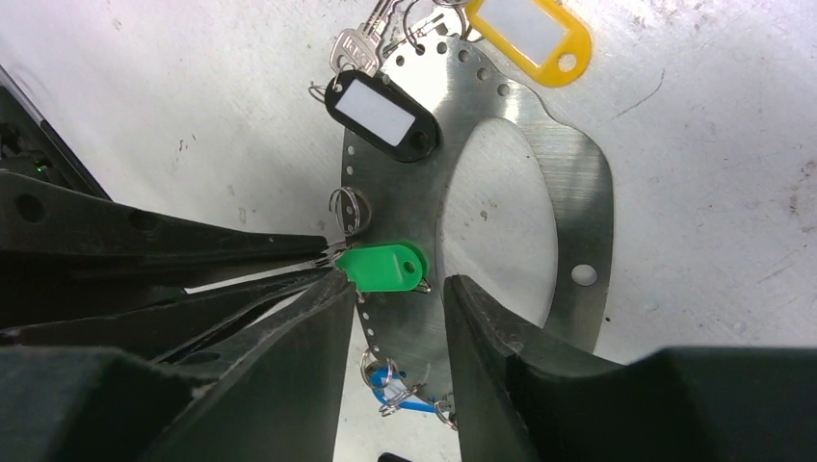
> After turning this image a quarter turn clockwise, is the green tag located at column 383, row 269 below or above the yellow-tagged key located at column 529, row 28?
above
> Suppose the image is rotated so its right edge becomes the top edge. Would the yellow-tagged key located at column 529, row 28 be below or above the silver key located at column 355, row 50?
above
